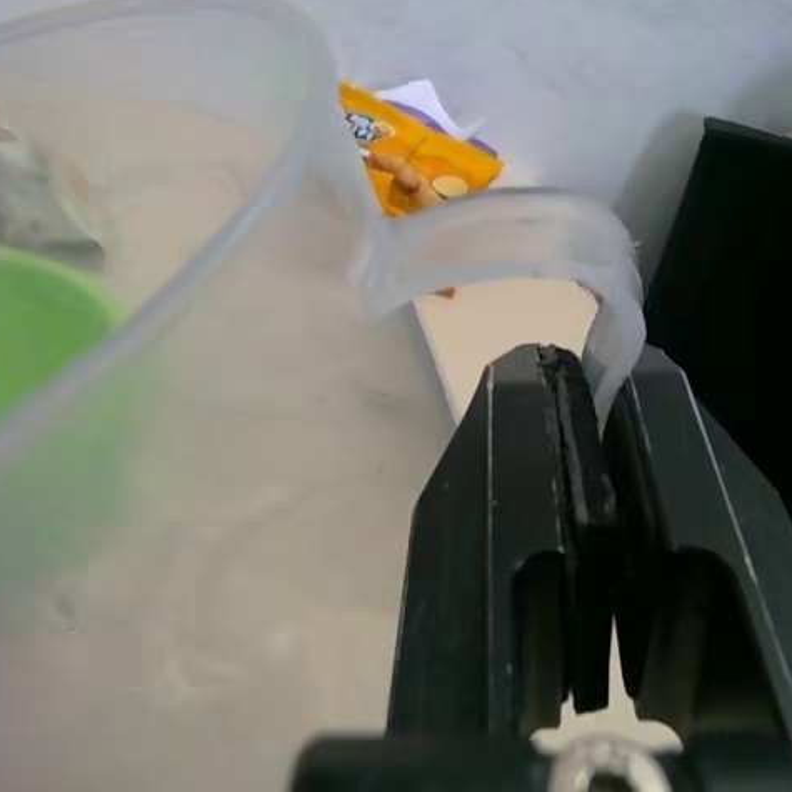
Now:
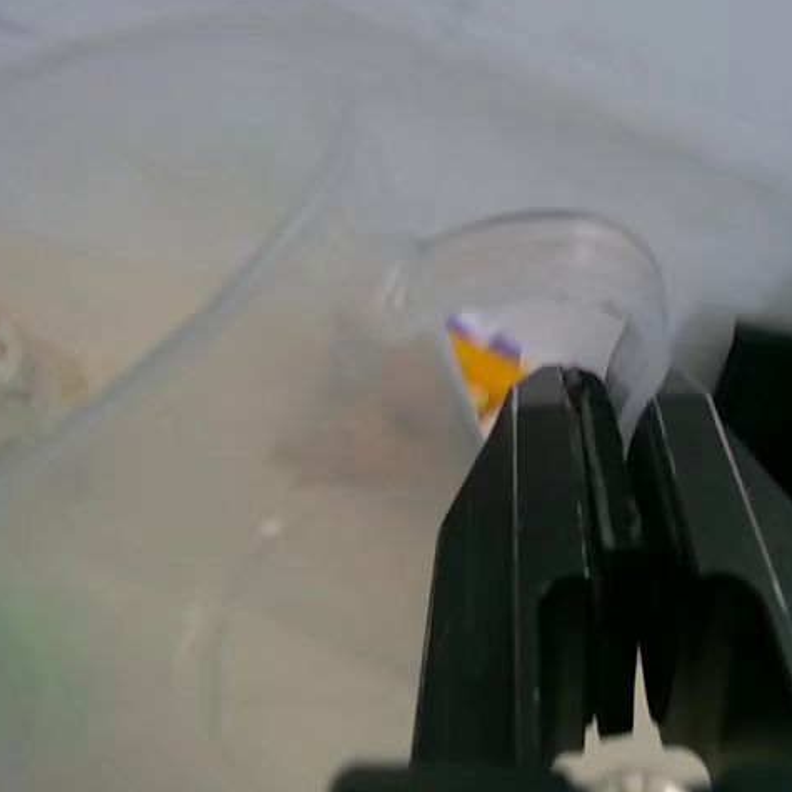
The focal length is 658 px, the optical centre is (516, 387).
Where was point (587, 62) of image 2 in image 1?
out of view
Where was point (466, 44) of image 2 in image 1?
out of view
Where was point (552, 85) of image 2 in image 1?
out of view
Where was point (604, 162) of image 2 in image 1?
out of view
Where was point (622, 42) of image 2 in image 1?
out of view
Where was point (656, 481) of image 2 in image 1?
on the gripper
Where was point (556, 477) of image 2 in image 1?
on the gripper
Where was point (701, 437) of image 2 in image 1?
on the gripper
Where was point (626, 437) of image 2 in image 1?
on the gripper
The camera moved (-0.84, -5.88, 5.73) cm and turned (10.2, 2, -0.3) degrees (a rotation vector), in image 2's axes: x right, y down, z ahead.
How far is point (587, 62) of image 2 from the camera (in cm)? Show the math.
In image 1: out of view, so can't triangulate
Depth by eye ≈ 58.5 cm
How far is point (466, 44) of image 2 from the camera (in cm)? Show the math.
In image 1: out of view, so can't triangulate
Depth by eye ≈ 55.4 cm
